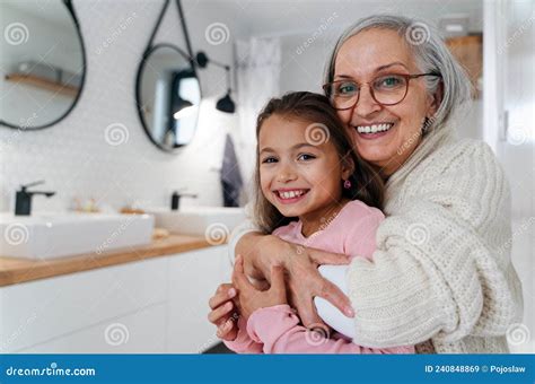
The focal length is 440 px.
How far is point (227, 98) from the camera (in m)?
1.606
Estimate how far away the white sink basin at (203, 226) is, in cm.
154.4
